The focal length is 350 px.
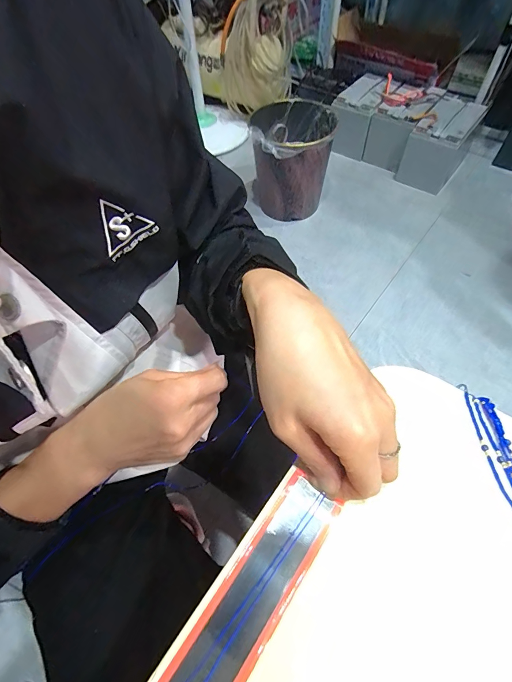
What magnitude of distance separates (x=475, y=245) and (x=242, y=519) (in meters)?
0.97

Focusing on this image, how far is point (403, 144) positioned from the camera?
3.632 ft

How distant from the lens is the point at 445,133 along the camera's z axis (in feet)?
3.30

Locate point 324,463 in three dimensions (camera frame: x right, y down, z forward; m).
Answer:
(0.039, 0.069, 0.197)

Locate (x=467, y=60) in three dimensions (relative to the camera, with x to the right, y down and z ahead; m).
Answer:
(0.816, -1.085, 1.342)

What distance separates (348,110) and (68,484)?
53.66 inches

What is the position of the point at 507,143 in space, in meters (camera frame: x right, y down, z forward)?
(0.854, -0.672, 1.179)

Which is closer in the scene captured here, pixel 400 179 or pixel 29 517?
pixel 29 517

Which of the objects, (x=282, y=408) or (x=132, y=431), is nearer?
(x=282, y=408)

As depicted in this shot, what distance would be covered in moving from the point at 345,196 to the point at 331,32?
0.63 metres

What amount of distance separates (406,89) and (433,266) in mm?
663

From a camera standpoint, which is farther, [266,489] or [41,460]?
[266,489]

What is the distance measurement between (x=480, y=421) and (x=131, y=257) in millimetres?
265

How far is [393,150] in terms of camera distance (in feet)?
3.77

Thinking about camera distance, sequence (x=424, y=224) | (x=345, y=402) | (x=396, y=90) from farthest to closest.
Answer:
(x=396, y=90)
(x=424, y=224)
(x=345, y=402)

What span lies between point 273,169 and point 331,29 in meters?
0.69

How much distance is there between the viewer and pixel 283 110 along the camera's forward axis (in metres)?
1.01

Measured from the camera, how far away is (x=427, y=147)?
1.06 m

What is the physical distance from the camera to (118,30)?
184 mm

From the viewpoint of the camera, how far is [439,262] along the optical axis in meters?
0.98

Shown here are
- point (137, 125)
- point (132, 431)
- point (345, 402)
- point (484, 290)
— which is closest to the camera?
point (345, 402)

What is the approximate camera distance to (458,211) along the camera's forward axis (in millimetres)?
1089

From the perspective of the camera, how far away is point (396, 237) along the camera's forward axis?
1.03m
